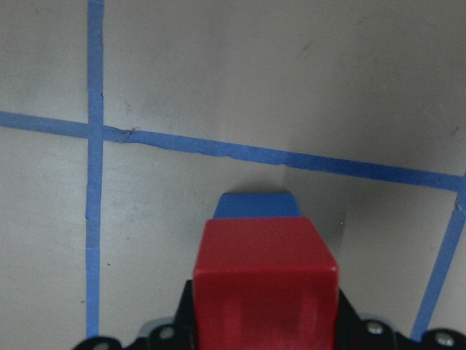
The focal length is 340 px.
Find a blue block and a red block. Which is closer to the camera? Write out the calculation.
Blue block: at (234, 204), depth ≈ 20.3 cm
Red block: at (266, 280), depth ≈ 12.5 cm
Comparison: 12.5 < 20.3
Closer to the camera: red block
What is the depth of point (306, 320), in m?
0.13
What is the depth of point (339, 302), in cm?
13.1
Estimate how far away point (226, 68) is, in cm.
20.0
